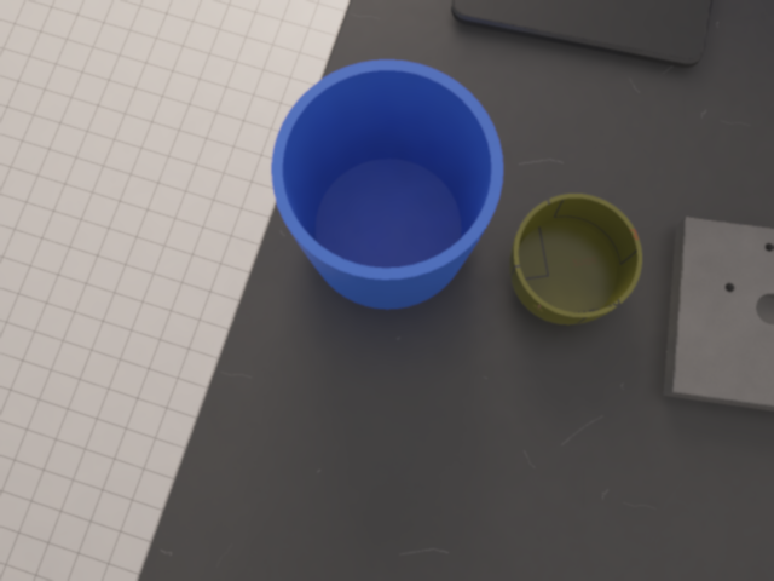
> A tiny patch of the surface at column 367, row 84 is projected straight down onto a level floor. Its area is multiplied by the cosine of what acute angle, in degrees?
87
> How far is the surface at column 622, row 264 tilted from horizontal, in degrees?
83
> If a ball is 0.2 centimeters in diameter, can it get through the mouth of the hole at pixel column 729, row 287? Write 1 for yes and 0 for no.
1
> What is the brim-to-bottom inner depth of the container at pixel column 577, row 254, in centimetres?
3.2
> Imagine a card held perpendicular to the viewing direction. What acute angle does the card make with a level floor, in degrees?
13
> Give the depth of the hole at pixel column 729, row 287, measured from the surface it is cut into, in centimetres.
0.9
